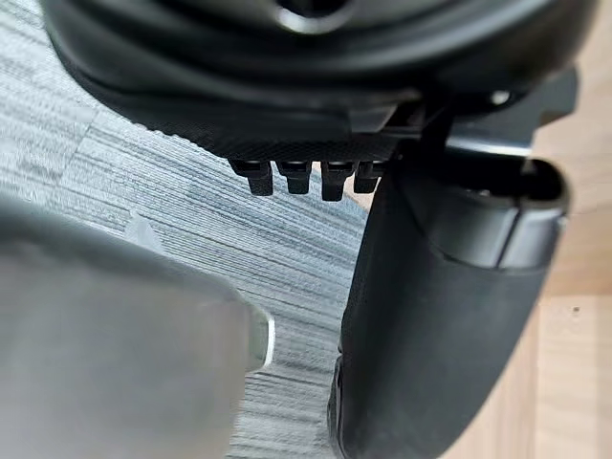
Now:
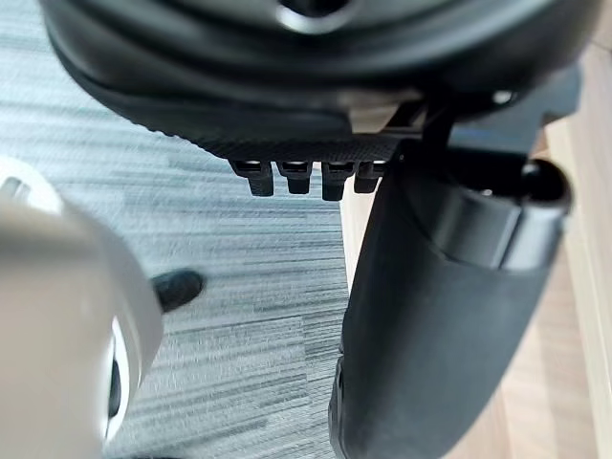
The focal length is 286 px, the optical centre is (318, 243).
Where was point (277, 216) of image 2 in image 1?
[335, 263]
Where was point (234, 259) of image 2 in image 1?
[275, 294]
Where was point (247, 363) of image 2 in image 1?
[244, 429]
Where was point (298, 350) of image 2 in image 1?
[307, 433]
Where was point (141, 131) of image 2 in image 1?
hidden
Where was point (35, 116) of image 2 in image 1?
hidden
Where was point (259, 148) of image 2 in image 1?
on the gripper
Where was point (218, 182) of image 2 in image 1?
[289, 205]
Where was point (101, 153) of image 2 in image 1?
hidden
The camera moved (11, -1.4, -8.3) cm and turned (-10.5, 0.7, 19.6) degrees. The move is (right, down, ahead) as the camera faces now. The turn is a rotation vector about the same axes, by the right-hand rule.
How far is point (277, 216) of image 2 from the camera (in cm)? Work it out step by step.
Same point in image 1: (335, 263)
Lens distortion: small
With the camera's turn undone = (335, 263) rotated by (10.5, -0.7, -19.6) degrees = (328, 205)
Parallax in x = 328 - 277 = 51 px
Pixels from centre = 328 - 318 = 10 px
Depth = (focal length * move right - pixels from centre * move ahead) / parallax = (286 * 11 - 10 * (-8.3)) / 51 = (3146 - (-83)) / 51 = 3229 / 51 = 63.3 cm
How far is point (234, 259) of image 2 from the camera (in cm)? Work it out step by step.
Same point in image 1: (275, 294)
Lens distortion: small
With the camera's turn undone = (275, 294) rotated by (10.5, -0.7, -19.6) degrees = (283, 254)
Parallax in x = 283 - 234 = 49 px
Pixels from centre = 283 - 318 = -35 px
Depth = (focal length * move right - pixels from centre * move ahead) / parallax = (286 * 11 - (-35) * (-8.3)) / 49 = (3146 - 290.5) / 49 = 2855.5 / 49 = 58.3 cm
